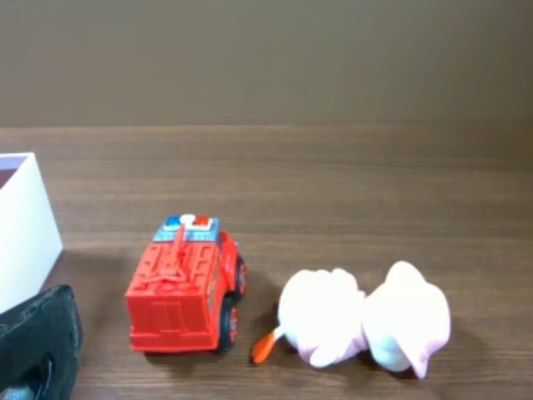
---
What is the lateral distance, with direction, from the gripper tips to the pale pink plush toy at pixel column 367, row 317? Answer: 0.026 metres to the right
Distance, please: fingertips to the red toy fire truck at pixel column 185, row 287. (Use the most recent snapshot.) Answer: 0.200 metres
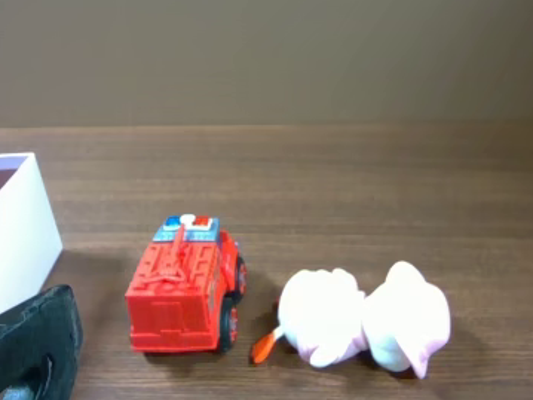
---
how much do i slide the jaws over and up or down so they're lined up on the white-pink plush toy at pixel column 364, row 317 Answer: 0.025 metres to the right; 0.153 metres down
